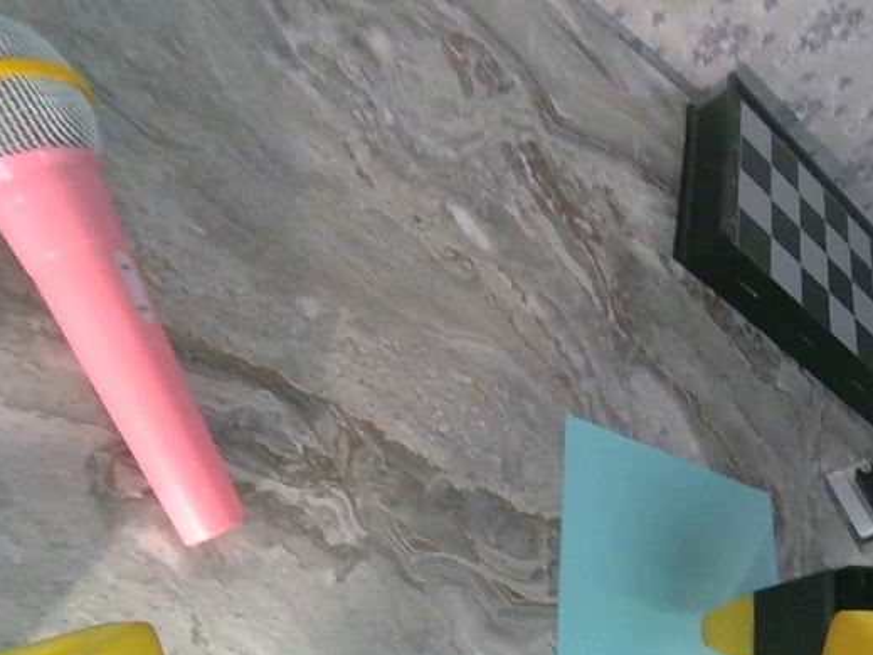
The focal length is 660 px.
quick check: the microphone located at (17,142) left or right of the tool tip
Left
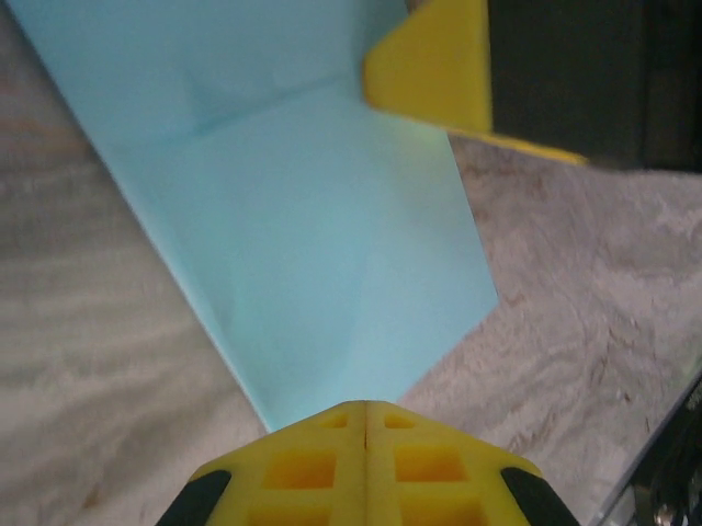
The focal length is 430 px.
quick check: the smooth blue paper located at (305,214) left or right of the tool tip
Left
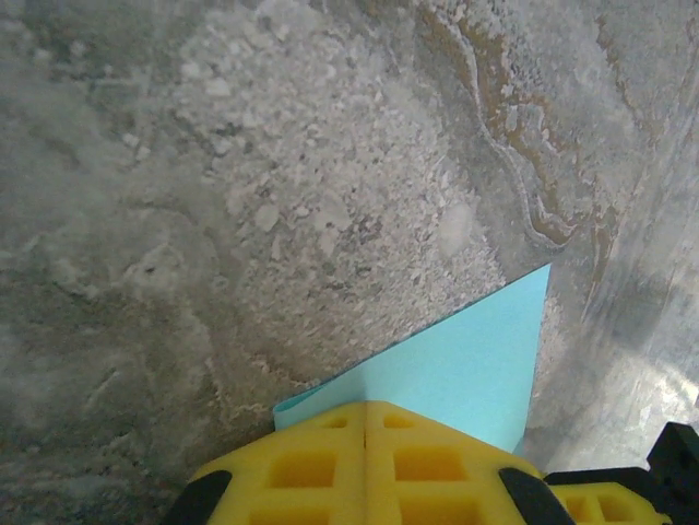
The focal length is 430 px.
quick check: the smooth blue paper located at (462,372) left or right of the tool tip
Right
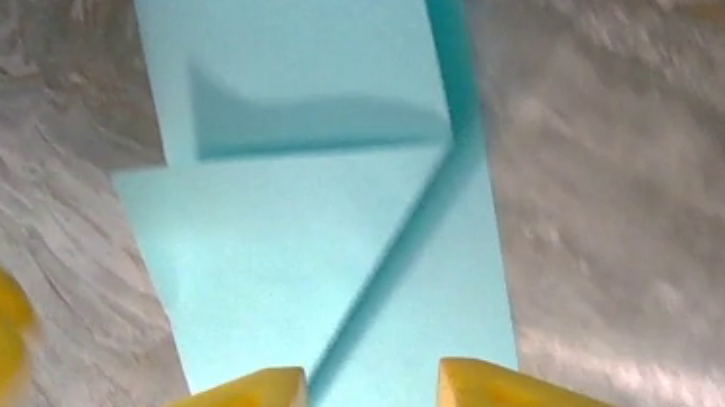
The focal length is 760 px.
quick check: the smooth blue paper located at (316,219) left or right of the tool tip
Left
